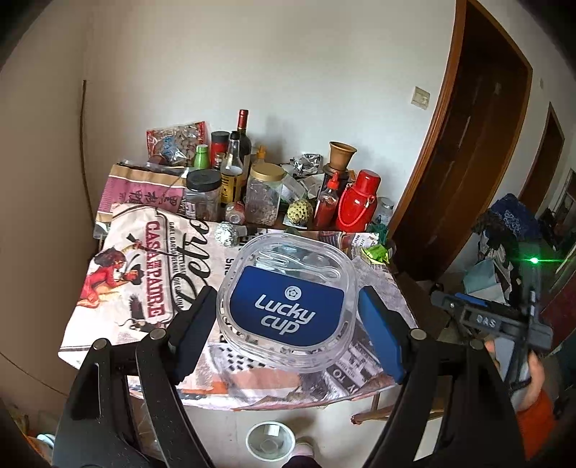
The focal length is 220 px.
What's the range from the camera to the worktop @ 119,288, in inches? ~14.2 inches
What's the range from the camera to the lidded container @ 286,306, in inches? ~4.6 inches
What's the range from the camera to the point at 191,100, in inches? ~25.1 inches
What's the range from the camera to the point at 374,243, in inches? ~24.5 inches
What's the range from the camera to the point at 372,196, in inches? ~22.1 inches
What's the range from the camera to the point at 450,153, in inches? ~52.3 inches
